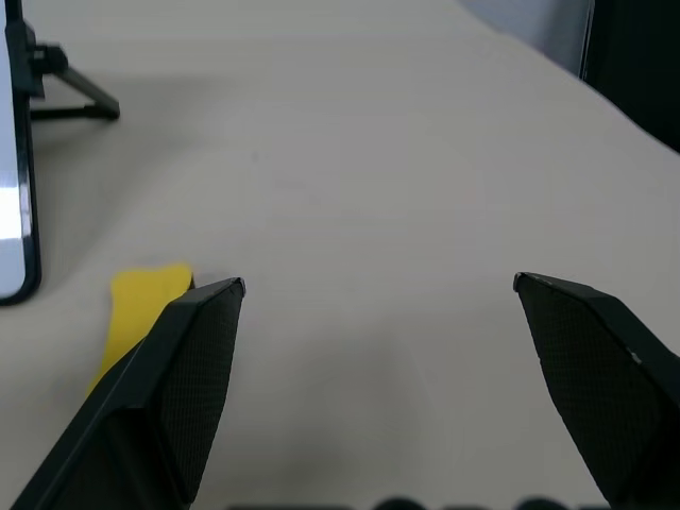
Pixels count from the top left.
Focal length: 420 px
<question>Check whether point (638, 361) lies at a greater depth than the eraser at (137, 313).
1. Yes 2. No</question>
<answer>2.</answer>
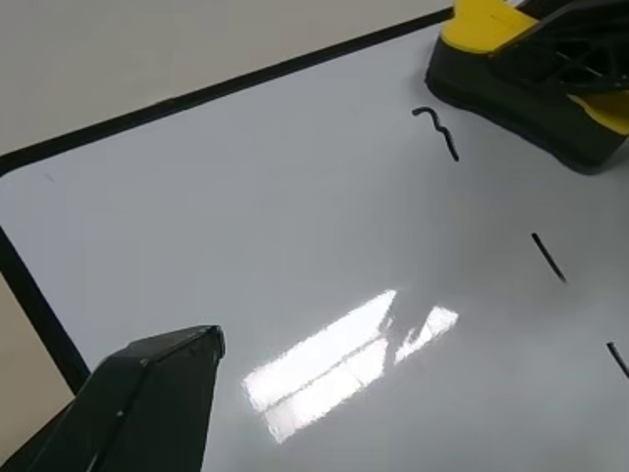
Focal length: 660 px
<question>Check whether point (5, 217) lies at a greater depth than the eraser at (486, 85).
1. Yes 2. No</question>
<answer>2.</answer>
